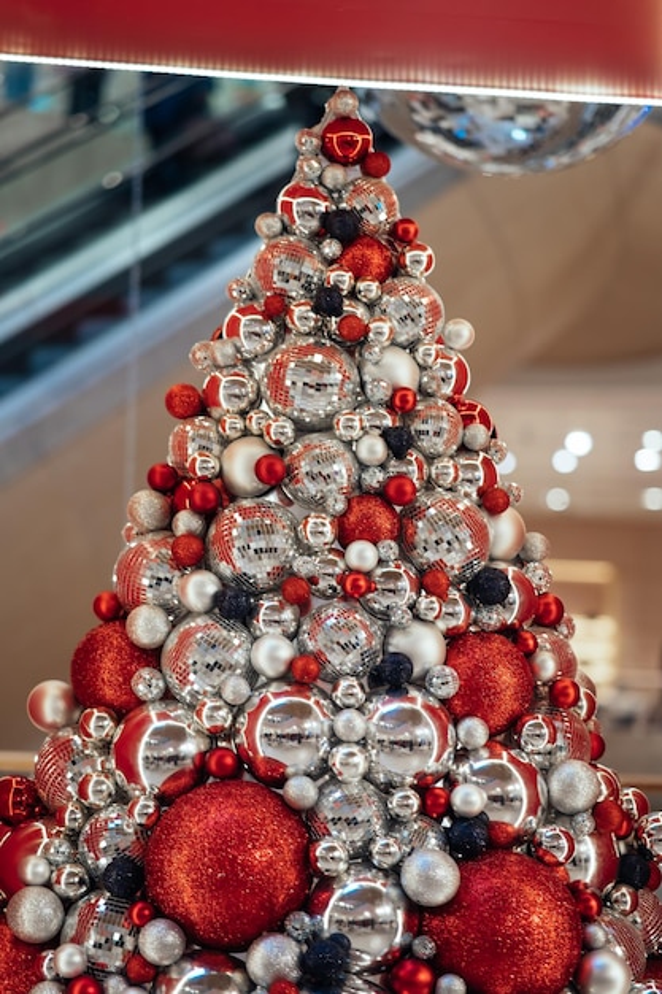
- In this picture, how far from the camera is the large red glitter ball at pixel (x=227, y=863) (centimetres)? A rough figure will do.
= 321
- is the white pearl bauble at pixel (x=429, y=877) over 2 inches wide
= Yes.
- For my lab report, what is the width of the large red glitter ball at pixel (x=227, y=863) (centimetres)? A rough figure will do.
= 26
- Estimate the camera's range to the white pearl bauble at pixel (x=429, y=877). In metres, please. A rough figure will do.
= 3.23
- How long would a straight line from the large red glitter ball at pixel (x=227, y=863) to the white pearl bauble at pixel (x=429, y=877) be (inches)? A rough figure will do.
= 13
